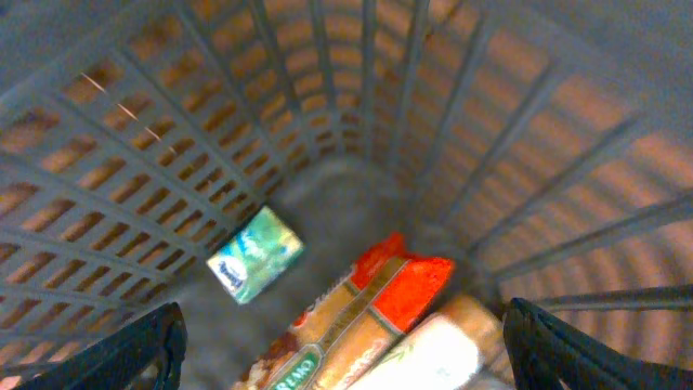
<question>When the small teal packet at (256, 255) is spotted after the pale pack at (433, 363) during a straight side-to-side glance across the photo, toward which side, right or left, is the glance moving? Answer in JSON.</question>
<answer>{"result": "left"}</answer>
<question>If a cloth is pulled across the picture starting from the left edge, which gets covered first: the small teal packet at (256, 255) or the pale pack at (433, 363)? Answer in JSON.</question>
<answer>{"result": "the small teal packet"}</answer>
